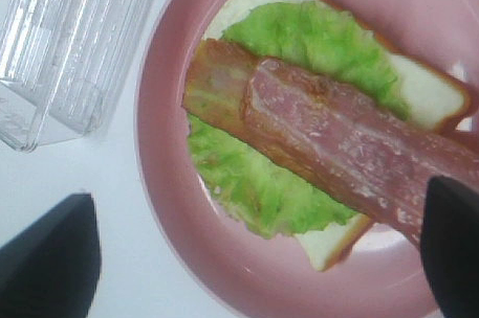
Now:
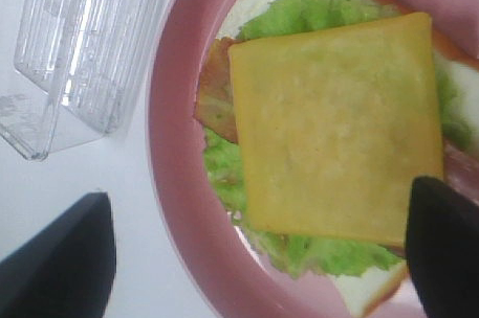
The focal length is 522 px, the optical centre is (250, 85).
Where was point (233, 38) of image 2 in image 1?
[217, 39]
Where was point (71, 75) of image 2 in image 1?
[58, 77]
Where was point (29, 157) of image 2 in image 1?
[18, 148]
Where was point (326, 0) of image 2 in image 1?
[297, 7]
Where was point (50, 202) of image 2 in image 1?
[25, 201]
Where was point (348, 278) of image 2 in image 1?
[312, 236]
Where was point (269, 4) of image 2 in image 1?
[250, 11]
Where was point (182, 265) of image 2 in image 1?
[165, 237]
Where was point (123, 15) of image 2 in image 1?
[109, 25]
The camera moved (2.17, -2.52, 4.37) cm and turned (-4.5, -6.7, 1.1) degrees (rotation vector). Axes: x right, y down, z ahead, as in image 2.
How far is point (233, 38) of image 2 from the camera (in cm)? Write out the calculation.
Match in image 1: (217, 39)
Lens distortion: small
With the camera's turn undone = (217, 39) rotated by (4.5, 6.7, -1.1) degrees = (277, -3)
Shift in x = 277 - 233 = 44 px
Pixels from centre = 277 - 250 = 27 px
Depth = (focal length × move right - pixels from centre × move ahead) / shift = (522 × 2.17 - 27 × 4.37) / 44 = (1132.74 - 117.99) / 44 = 1014.75 / 44 = 23.1 cm
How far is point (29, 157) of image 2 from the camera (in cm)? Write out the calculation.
Match in image 1: (18, 148)
Lens distortion: small
With the camera's turn undone = (18, 148) rotated by (4.5, 6.7, -1.1) degrees = (90, 109)
Shift in x = 90 - 29 = 61 px
Pixels from centre = 90 - 250 = -160 px
Depth = (focal length × move right - pixels from centre × move ahead) / shift = (522 × 2.17 - (-160) × 4.37) / 61 = (1132.74 - (-699.2)) / 61 = 1831.94 / 61 = 30.0 cm
